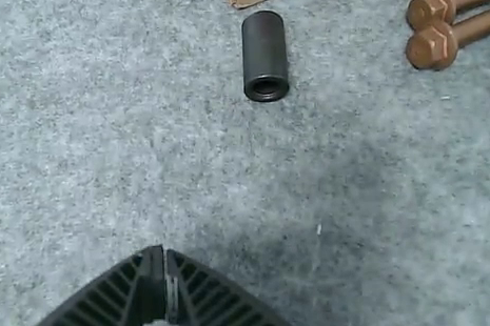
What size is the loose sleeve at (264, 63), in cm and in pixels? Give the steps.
Real span ≈ 3.8 cm
Endpoints: (262, 10), (267, 101)
Span in the image = √((267 − 262)² + (101 − 10)²) = 91 px
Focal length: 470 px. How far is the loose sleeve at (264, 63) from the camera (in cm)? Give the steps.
Depth = focal length × real span / span in the image = 470 × 3.8 / 91 = 19.6 cm
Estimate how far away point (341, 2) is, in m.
0.220
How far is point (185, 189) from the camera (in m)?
0.184
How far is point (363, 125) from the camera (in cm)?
19.1
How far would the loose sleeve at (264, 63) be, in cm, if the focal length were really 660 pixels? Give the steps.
Depth = focal length × real span / span in the image = 660 × 3.8 / 91 = 27.6 cm
